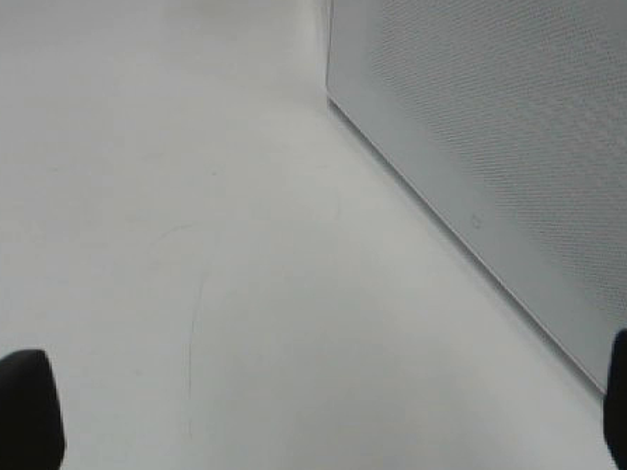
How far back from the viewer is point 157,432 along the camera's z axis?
369mm

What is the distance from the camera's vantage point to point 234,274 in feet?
1.44

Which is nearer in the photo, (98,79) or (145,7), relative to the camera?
(98,79)

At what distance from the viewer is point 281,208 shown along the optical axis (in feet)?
1.57

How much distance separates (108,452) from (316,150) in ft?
0.84

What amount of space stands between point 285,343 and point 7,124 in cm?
27.9

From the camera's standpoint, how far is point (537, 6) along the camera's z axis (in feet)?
1.05

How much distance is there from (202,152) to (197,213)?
2.42 inches

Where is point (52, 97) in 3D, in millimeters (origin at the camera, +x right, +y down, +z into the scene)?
(-201, -106, 545)

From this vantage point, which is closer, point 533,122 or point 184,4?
point 533,122

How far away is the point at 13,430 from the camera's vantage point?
0.11m

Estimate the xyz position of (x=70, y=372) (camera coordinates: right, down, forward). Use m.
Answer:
(-0.134, 0.076, 0.390)

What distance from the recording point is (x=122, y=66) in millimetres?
573

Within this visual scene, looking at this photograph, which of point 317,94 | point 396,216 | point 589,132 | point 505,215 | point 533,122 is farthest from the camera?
point 317,94

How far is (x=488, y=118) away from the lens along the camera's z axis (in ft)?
1.25

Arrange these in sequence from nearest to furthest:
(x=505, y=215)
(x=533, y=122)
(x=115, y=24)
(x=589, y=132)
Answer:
(x=589, y=132) < (x=533, y=122) < (x=505, y=215) < (x=115, y=24)

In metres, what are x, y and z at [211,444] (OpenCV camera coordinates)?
(-0.054, 0.110, 0.366)

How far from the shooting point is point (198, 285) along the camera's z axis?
1.419ft

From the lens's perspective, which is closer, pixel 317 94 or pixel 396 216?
pixel 396 216

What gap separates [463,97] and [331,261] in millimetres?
133

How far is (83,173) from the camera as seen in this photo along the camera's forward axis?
1.617 feet

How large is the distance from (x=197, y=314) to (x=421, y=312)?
0.449 ft

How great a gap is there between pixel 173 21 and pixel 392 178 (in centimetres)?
26.1
